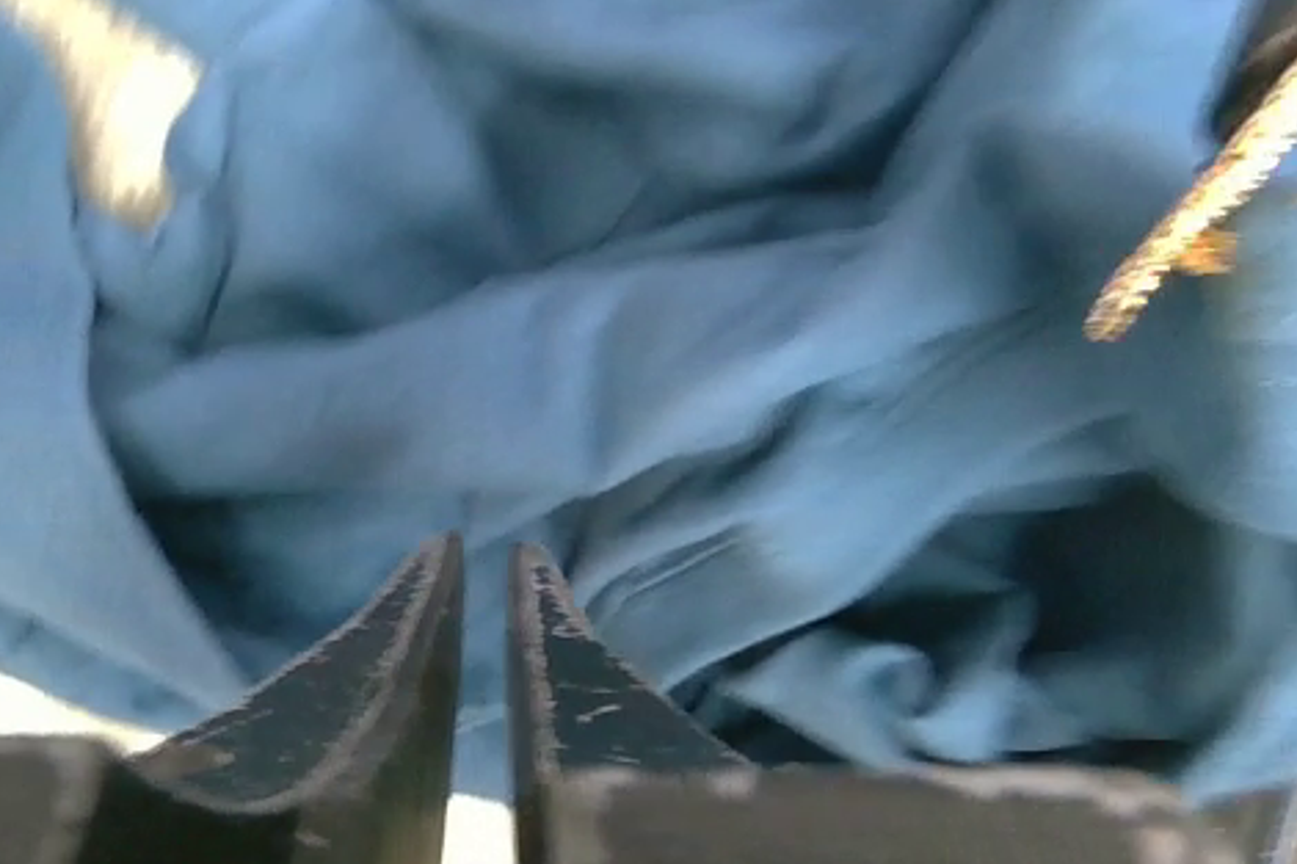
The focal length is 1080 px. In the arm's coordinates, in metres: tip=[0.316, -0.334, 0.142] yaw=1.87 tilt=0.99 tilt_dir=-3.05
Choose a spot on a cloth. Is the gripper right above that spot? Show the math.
Cloth: pixel (674, 147)
Where the gripper would land: (356, 543)
Offset right in the image ≈ 0.064 m
Offset up in the image ≈ 0.091 m
Image right, in the arm's axes = (cos(yaw), sin(yaw)) = (cos(1.87), sin(1.87)) = (-0.295, 0.956)
Image up, in the arm's axes = (-sin(yaw), cos(yaw)) = (-0.956, -0.295)
Move = offset right * image right + offset up * image up = 0.064 * (-0.295, 0.956) + 0.091 * (-0.956, -0.295) = (-0.106, 0.034) m
Target = tip + move = (0.316, -0.334) + (-0.106, 0.034) = (0.210, -0.300) m
Distance to move = sqrt((-0.106)^2 + 0.034^2) = 0.111 m
Lined up (within 0.02 m)? 0.111 >= 0.02, so no
